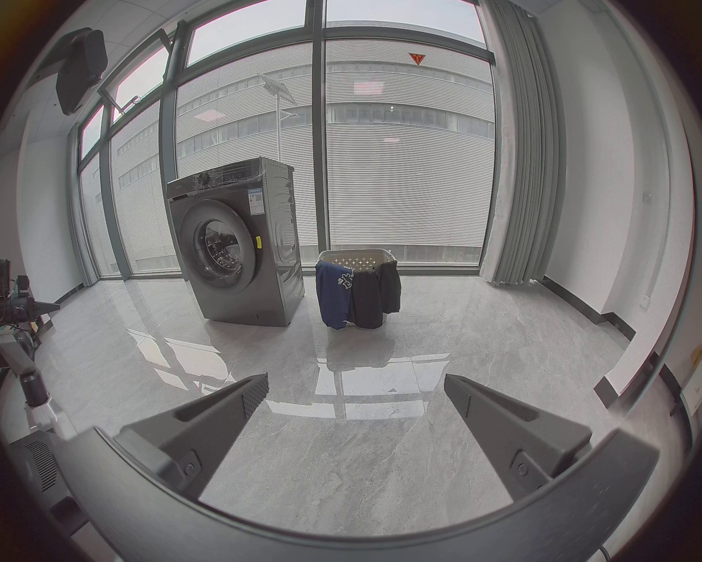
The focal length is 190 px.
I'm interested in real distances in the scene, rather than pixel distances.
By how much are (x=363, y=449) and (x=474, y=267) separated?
1.753m

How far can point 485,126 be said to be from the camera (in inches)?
43.69

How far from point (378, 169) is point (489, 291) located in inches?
50.75

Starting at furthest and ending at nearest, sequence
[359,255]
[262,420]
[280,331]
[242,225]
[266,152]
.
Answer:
[266,152], [359,255], [280,331], [242,225], [262,420]

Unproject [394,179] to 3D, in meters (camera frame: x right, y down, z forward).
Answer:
(0.336, -0.791, 1.359)

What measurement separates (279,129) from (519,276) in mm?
2287

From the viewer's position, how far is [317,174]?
1.211 metres

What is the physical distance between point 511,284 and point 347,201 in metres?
1.608

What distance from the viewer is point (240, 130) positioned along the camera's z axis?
3.743ft

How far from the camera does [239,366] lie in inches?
29.10

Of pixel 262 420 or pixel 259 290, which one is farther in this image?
pixel 259 290

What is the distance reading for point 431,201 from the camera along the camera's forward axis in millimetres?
1422

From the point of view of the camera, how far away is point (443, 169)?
4.286 feet

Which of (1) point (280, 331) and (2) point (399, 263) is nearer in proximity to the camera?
(1) point (280, 331)

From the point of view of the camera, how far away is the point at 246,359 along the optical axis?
77.8cm

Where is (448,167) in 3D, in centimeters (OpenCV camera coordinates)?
(78.1, -91.4, 129.6)

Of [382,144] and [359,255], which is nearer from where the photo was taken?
[359,255]

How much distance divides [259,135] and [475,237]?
79.85 inches

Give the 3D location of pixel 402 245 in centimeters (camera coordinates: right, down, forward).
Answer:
(44.0, -30.3, 159.3)

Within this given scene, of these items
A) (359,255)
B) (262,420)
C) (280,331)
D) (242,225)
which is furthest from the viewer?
(359,255)

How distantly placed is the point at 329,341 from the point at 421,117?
1.694 m

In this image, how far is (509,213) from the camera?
44.69 inches

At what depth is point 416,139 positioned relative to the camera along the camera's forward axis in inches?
47.86
